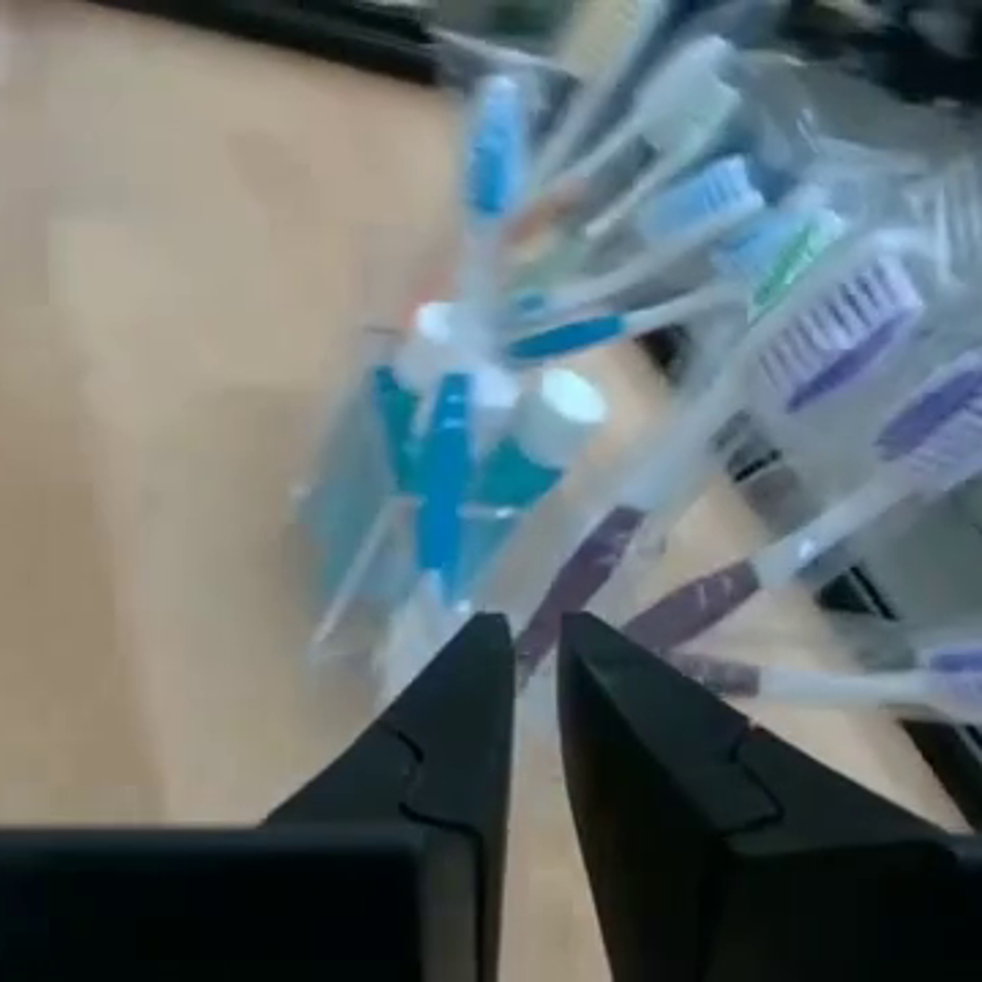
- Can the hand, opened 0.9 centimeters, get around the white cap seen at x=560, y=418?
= no
